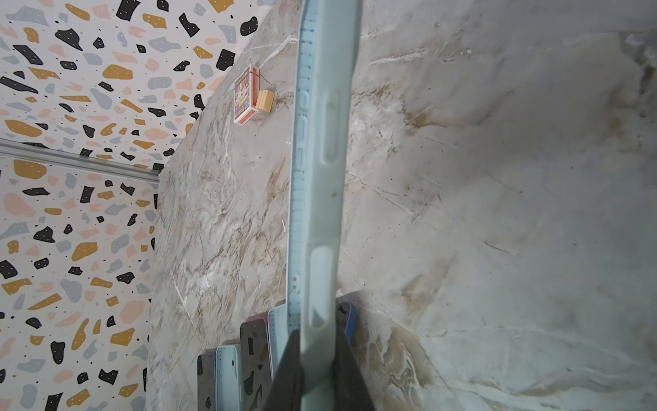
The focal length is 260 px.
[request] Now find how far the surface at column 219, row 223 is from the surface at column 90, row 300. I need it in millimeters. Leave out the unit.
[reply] 517
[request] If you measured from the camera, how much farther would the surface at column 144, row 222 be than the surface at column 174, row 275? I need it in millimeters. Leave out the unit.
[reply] 216
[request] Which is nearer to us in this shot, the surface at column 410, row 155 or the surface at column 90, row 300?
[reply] surface at column 410, row 155
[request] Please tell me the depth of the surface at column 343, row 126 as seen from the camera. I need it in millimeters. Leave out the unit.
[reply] 70
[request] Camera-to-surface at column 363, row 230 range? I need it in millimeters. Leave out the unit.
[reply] 276
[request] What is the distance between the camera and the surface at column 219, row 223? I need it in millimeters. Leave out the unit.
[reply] 509
